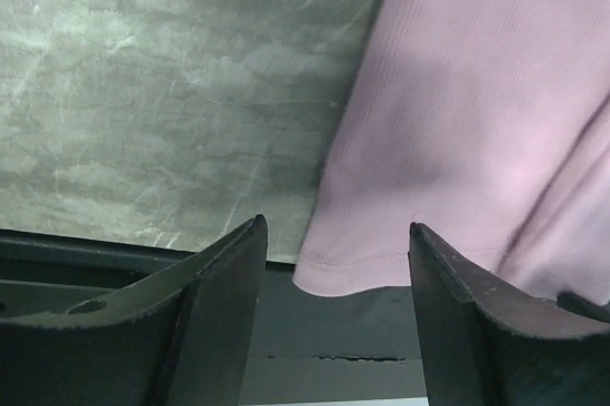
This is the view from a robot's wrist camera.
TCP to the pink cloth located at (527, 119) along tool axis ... 4.8 cm
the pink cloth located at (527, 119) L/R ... right
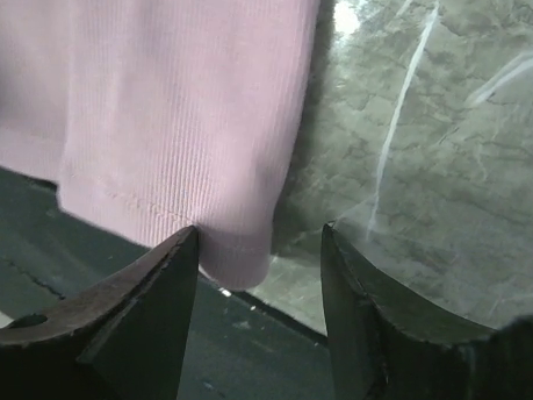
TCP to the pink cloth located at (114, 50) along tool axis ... 4.0 cm
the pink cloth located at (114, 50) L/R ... left
